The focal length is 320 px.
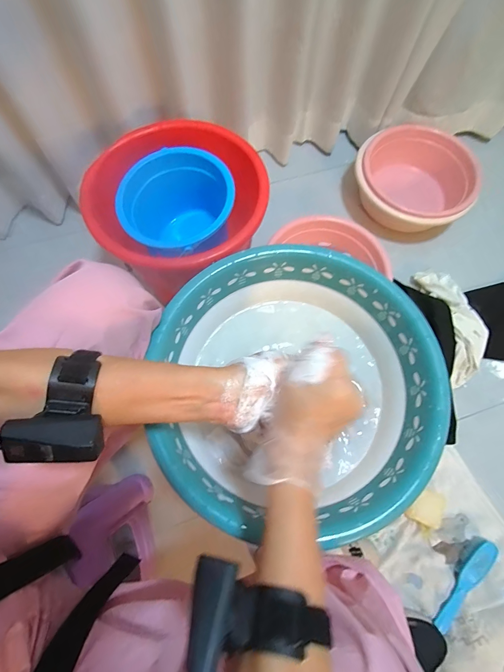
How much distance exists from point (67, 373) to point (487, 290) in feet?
3.294

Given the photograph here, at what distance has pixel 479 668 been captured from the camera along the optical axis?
0.579 m

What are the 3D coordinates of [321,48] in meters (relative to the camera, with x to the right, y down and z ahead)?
(0.169, -0.700, 0.788)

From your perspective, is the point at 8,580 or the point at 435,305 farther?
the point at 435,305

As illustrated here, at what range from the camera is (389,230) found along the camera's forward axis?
0.912 metres

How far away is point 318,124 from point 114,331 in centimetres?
91.6

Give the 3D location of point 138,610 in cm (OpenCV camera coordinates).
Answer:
(-12.9, 31.0, 36.7)

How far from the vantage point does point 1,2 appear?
60.4cm

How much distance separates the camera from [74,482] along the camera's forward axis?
1.225 ft

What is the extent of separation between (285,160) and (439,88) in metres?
0.425

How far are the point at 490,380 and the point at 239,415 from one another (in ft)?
2.650

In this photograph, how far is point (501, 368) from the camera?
0.825 m

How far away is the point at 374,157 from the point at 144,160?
2.270 ft

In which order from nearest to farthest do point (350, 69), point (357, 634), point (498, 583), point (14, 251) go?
point (357, 634)
point (498, 583)
point (350, 69)
point (14, 251)

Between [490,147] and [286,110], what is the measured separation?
689mm

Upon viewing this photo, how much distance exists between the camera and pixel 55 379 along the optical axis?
270mm

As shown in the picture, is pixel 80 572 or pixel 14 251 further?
pixel 14 251

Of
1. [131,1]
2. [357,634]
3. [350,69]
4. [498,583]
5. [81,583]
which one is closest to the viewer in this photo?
[357,634]

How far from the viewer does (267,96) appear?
2.925 feet

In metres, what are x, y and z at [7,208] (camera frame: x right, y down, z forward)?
(-0.661, -0.345, 0.874)

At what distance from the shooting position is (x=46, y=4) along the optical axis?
2.118ft

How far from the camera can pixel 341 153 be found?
1016 millimetres

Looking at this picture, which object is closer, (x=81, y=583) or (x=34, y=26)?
(x=81, y=583)
